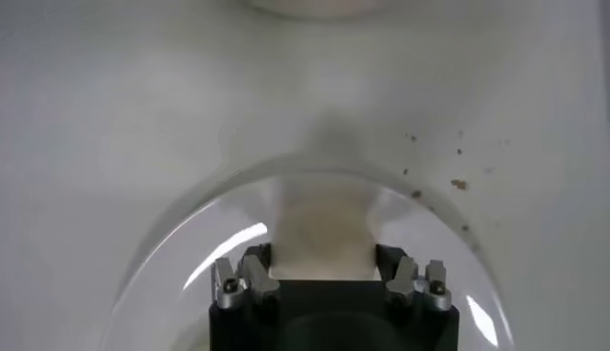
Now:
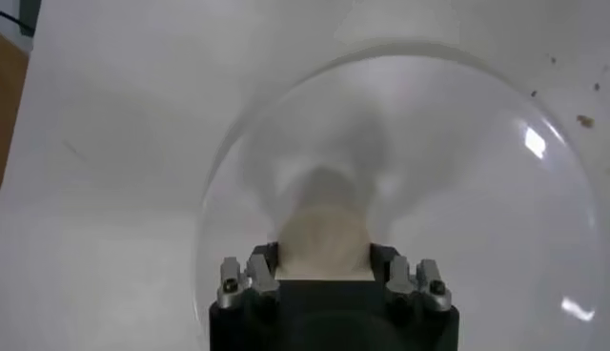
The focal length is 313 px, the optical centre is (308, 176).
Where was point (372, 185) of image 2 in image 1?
hidden
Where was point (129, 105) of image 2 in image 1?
[20, 278]
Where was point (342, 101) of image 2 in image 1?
[222, 229]
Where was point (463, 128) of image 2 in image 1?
[343, 224]
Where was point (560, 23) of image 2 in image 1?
[408, 107]
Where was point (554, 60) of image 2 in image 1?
[414, 138]
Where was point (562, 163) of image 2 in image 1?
[443, 234]
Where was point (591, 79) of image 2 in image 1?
[452, 148]
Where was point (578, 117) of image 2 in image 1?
[452, 182]
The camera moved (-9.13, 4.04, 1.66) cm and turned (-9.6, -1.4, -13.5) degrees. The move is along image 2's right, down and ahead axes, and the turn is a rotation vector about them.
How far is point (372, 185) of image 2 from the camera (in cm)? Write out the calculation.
Same point in image 1: hidden, so can't triangulate
Depth ≈ 25.3 cm
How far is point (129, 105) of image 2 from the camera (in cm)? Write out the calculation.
Same point in image 1: (20, 278)
Lens distortion: small
Without the rotation = (20, 278) rotated by (9.6, 1.4, 13.5) degrees = (31, 156)
Parallax in x = 31 − 129 = -98 px
Pixels from centre = 31 − 308 = -277 px
Depth = (focal length × move right − pixels from centre × move ahead) ÷ parallax = (313 × (-9.13) − (-277) × 1.66) ÷ (-98) = (-2857.69 − (-459.82)) ÷ (-98) = -2397.87 ÷ (-98) = 24.5 cm
